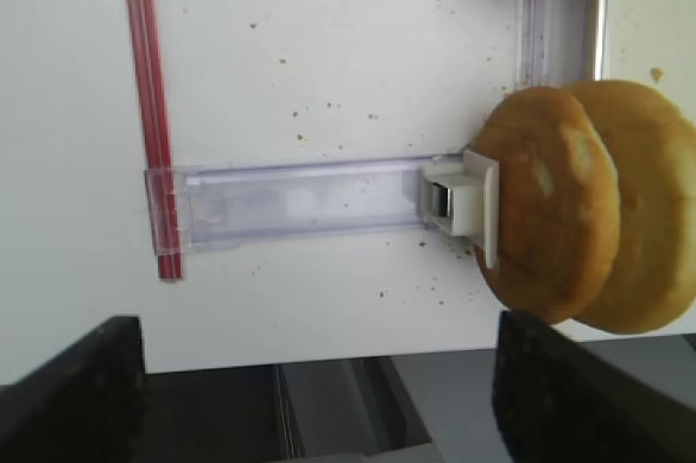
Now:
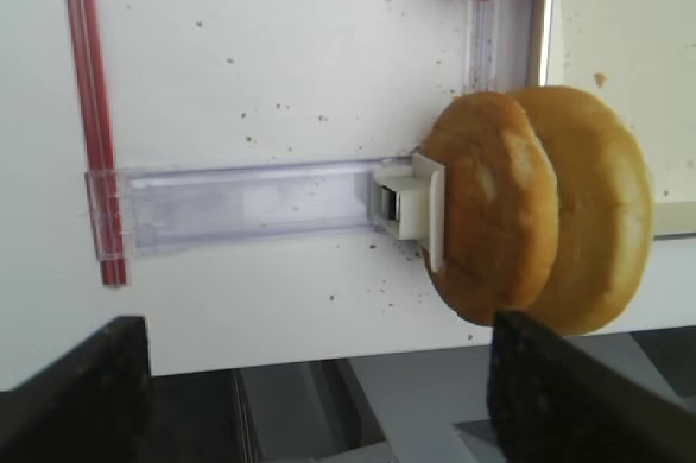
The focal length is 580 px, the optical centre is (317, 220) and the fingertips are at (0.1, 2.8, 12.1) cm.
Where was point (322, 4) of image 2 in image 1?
[372, 3]
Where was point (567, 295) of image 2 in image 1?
[628, 291]
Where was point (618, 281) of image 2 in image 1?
[682, 278]
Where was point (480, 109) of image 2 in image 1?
[535, 104]
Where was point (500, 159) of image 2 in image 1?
[558, 154]
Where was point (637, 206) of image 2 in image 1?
out of view
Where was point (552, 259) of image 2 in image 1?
[614, 254]
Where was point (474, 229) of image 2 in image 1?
[530, 225]
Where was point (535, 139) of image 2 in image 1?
[593, 133]
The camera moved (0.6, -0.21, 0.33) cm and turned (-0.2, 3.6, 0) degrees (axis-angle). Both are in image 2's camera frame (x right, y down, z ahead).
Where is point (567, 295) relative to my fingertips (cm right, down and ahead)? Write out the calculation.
Same point in image 1: (628, 291)
Lens distortion: small, but the shift is too small to rely on once the turn is undone
Depth by eye ≈ 20.7 cm
Right of the camera = (x - centre x) * depth / focal length = (567 - 317) * 20.7 / 580 = 8.9 cm
Down from the camera = (y - centre y) * depth / focal length = (295 - 220) * 20.7 / 580 = 2.7 cm
From the fingertips = (right, down, depth) - fingertips = (8.9, 2.7, 20.7) - (0.1, 2.8, 12.1) = (8.8, -0.1, 8.6) cm
If I closed now, would that point be between the fingertips? no
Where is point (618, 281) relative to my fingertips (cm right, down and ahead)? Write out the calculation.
Same point in image 1: (682, 278)
Lens distortion: small, but the shift is too small to rely on once the turn is undone
Depth by eye ≈ 19.0 cm
Right of the camera ≈ 9.7 cm
Down from the camera ≈ 2.0 cm
From the fingertips = (right, down, depth) - fingertips = (9.7, 2.0, 19.0) - (0.1, 2.8, 12.1) = (9.6, -0.8, 6.9) cm
If I closed now, would that point be between the fingertips? no
